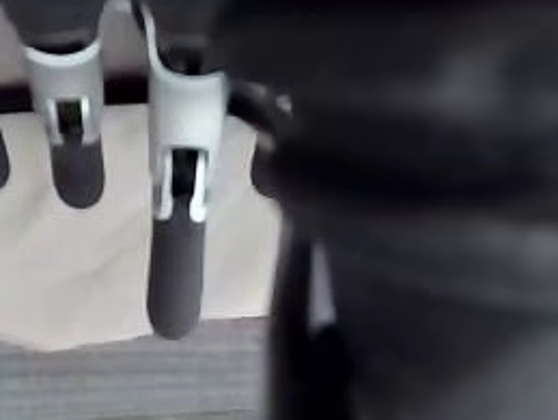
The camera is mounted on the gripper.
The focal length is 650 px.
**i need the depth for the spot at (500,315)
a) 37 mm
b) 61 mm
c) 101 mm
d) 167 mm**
b

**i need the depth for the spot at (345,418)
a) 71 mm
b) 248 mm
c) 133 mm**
a

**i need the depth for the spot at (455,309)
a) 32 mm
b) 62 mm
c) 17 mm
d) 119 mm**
b

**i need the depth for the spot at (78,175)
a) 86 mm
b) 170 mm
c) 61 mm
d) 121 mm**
b

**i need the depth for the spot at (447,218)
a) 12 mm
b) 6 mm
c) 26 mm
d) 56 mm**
d

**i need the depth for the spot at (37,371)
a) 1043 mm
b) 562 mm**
b

